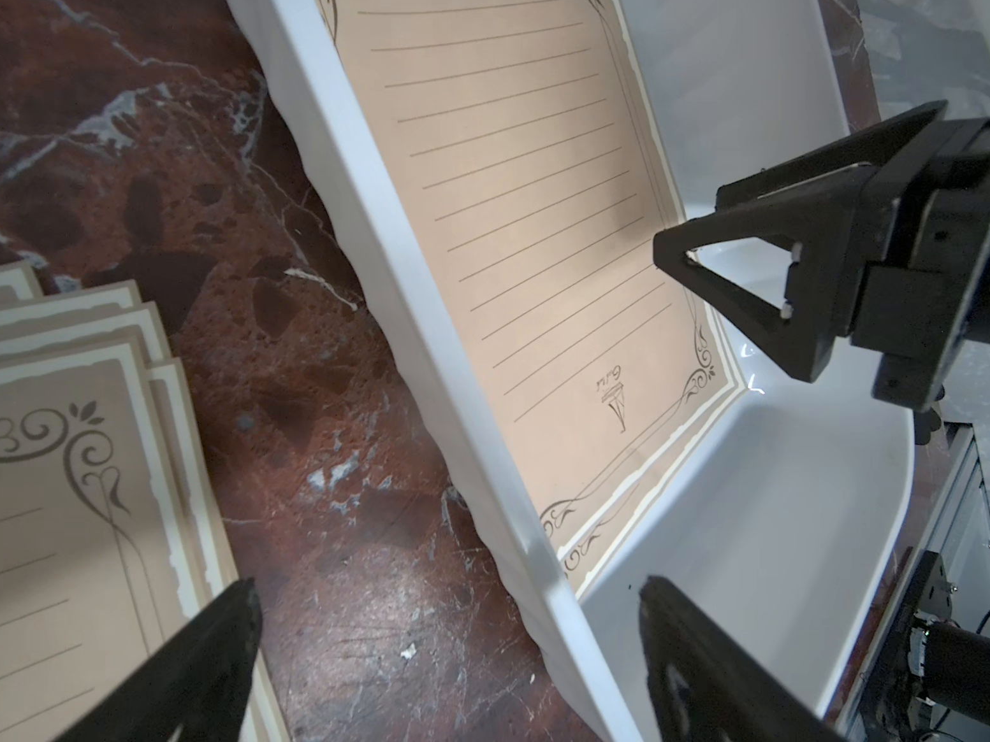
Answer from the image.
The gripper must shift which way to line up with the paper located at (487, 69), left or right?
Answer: Right.
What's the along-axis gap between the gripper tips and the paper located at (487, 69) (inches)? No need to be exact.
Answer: 6 in.
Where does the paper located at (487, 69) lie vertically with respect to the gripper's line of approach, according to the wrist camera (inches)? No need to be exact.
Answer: Up by 4 in.
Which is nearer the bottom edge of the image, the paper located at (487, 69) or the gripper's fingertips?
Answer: The gripper's fingertips.
